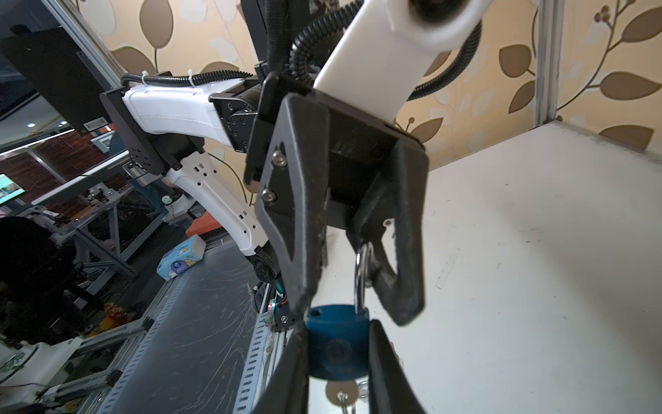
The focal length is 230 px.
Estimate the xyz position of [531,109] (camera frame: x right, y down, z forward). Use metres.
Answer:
(0.559, -0.251, 0.676)

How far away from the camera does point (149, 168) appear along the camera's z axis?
364mm

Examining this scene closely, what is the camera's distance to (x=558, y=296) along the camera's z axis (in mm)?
331

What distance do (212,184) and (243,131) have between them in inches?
8.75

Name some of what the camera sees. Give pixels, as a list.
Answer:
- key (340, 392)

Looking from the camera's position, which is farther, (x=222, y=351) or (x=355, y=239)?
(x=222, y=351)

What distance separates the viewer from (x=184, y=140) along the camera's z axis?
383mm

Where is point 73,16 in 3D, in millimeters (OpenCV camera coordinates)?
(-604, -392, 526)

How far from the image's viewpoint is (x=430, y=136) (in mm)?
707

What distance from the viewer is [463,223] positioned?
495mm

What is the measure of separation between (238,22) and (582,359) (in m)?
0.83

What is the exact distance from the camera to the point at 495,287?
1.228 ft

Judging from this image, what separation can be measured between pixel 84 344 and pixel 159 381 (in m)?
0.41

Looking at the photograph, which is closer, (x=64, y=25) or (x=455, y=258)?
(x=455, y=258)

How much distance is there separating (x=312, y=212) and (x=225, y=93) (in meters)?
0.21

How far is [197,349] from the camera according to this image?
525 millimetres

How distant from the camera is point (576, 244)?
373 mm

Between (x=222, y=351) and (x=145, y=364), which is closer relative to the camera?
(x=222, y=351)
